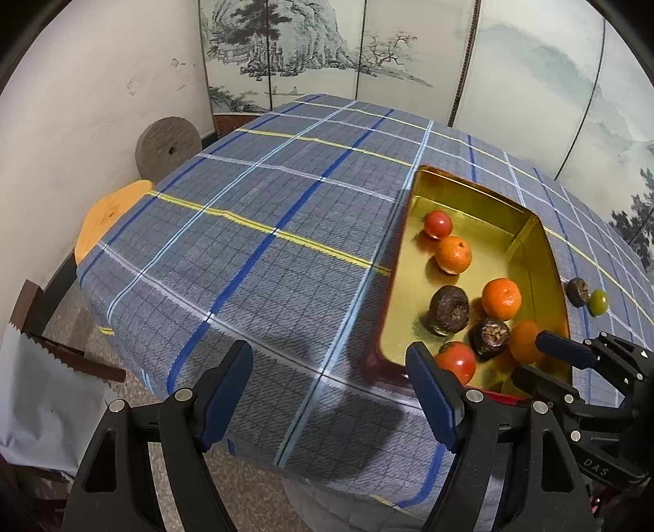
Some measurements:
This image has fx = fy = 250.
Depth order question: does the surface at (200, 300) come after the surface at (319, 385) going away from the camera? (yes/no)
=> yes
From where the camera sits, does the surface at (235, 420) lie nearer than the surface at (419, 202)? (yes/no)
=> yes
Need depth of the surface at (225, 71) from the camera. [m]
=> approx. 1.028 m
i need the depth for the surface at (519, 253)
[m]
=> approx. 0.252 m
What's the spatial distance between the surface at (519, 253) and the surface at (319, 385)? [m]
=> approx. 0.287 m
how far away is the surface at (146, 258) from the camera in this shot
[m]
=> approx. 0.222 m
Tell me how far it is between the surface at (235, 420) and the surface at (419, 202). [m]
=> approx. 0.295 m
